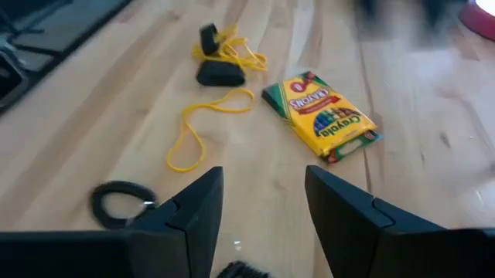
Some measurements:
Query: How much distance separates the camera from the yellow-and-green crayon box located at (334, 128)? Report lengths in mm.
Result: 243 millimetres or so.
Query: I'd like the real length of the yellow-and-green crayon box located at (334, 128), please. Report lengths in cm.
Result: It's about 10.4 centimetres long.
